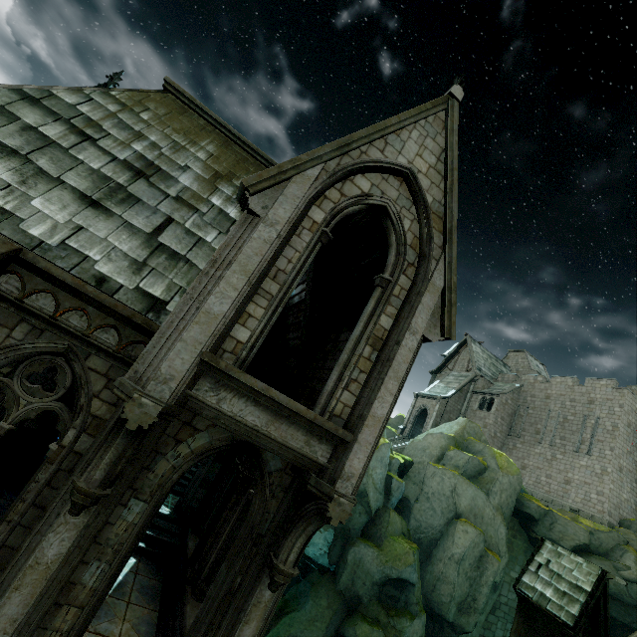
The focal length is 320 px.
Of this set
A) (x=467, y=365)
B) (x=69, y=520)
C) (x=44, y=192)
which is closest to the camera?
(x=69, y=520)

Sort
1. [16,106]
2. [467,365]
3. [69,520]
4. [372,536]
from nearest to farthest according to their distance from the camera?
1. [69,520]
2. [16,106]
3. [372,536]
4. [467,365]

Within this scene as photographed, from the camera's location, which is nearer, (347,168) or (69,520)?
(69,520)

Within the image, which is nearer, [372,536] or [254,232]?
[254,232]

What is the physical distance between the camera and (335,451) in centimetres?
606

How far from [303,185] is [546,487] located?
34660 millimetres

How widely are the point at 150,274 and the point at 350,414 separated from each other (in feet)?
15.9

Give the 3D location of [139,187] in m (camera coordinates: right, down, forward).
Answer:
(-3.99, -2.92, 7.12)

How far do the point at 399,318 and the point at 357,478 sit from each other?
329 centimetres

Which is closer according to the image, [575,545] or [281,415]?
[281,415]

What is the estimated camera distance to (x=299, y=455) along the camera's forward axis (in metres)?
5.86

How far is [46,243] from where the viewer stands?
555 centimetres

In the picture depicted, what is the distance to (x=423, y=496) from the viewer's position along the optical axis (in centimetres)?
2341

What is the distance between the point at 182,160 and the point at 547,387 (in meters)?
39.4

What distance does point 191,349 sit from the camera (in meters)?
5.18

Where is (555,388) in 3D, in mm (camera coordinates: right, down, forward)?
(24572, 7263, 32969)

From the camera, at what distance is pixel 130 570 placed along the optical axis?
30.9 feet

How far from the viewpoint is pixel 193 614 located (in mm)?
7719

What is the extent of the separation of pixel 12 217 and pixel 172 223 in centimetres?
263

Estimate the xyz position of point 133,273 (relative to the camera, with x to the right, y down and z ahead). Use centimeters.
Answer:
(-356, -87, 615)

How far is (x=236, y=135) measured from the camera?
9.52 m

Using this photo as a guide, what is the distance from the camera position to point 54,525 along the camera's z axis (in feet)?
16.6

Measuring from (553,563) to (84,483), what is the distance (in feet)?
29.6
